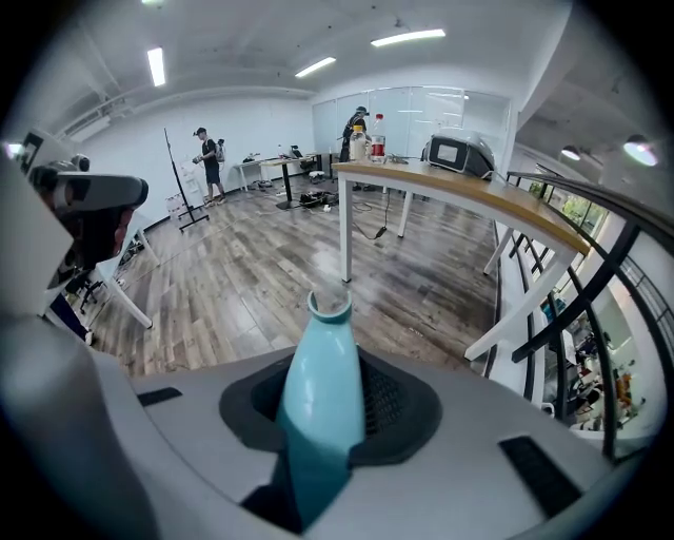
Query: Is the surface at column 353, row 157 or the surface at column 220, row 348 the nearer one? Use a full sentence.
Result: Looking at the surface at column 353, row 157 and the surface at column 220, row 348, what sits nearer the lens is the surface at column 353, row 157.
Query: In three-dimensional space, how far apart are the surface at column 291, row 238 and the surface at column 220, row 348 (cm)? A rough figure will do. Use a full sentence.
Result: The distance separating the surface at column 291, row 238 and the surface at column 220, row 348 is roughly 123 centimetres.
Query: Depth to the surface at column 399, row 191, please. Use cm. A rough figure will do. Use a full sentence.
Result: Along the camera's viewing axis, the surface at column 399, row 191 is 322 centimetres out.
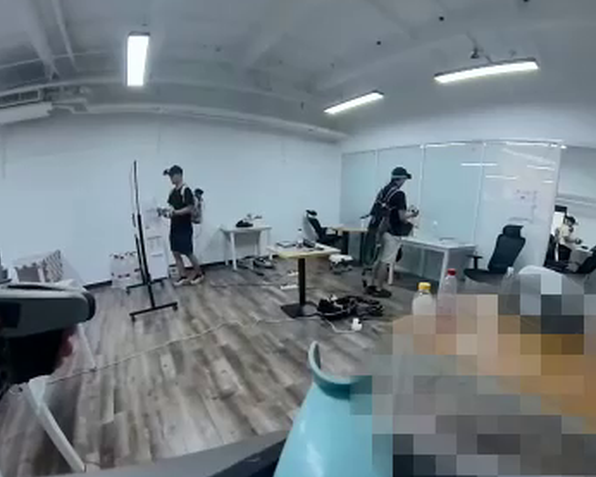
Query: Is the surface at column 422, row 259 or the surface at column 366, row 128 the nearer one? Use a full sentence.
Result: Looking at the surface at column 422, row 259 and the surface at column 366, row 128, what sits nearer the lens is the surface at column 422, row 259.
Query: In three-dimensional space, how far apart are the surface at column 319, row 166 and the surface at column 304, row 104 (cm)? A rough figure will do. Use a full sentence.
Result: The distance separating the surface at column 319, row 166 and the surface at column 304, row 104 is roughly 141 centimetres.
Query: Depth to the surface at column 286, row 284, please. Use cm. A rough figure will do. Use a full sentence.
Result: Along the camera's viewing axis, the surface at column 286, row 284 is 398 centimetres out.
